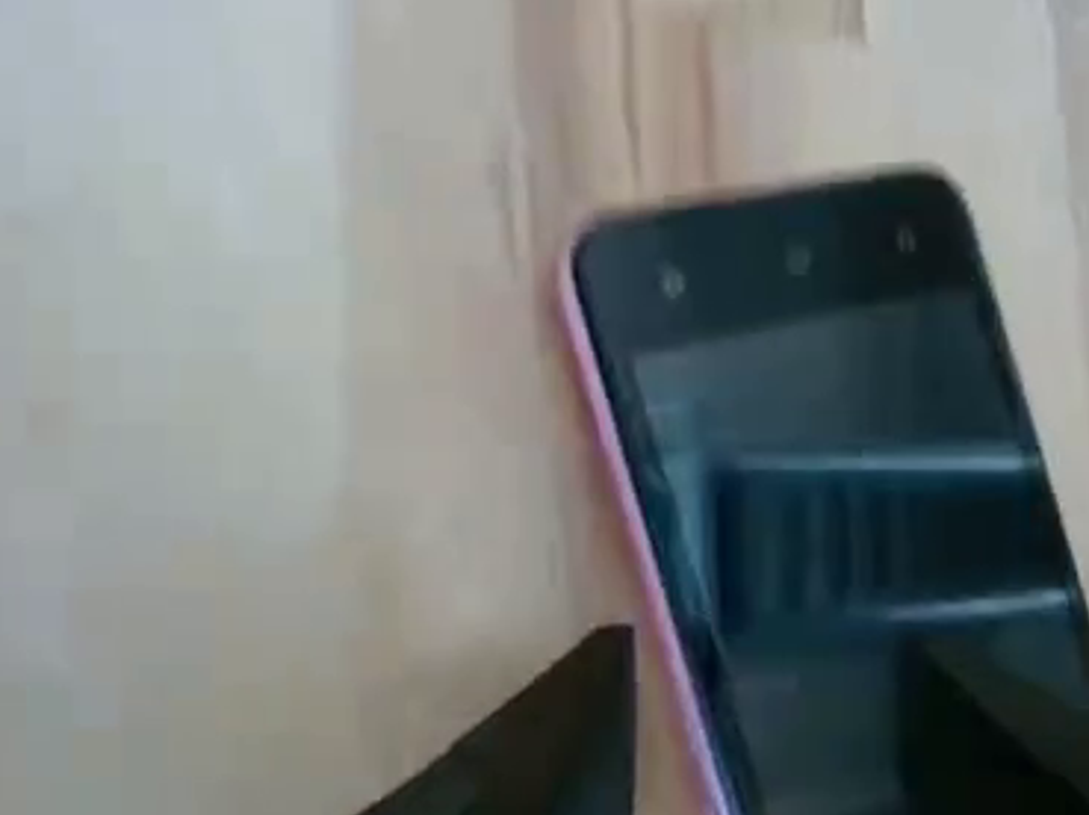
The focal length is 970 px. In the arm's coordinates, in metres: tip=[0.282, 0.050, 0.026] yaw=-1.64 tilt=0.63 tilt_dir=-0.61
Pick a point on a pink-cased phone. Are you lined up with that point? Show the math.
Pink-cased phone: at (692, 721)
Going straight down, the gripper lands at: (679, 673)
Gap right in the image ≈ 0.002 m
Gap up in the image ≈ -0.007 m
Image right, in the arm's axes = (cos(yaw), sin(yaw)) = (cos(-1.64), sin(-1.64)) = (-0.069, -0.998)
Image up, in the arm's axes = (-sin(yaw), cos(yaw)) = (0.998, -0.069)
Move = gap right × image right + gap up × image up = 0.002 × (-0.069, -0.998) + (-0.007) × (0.998, -0.069) = (-0.007, -0.002) m
Goal = tip + move = (0.282, 0.050) + (-0.007, -0.002) = (0.275, 0.048) m
Length of the move = √((-0.007)² + (-0.002)²) = 0.007 m
Lined up (within 0.02 m)? 0.007 < 0.02, so yes
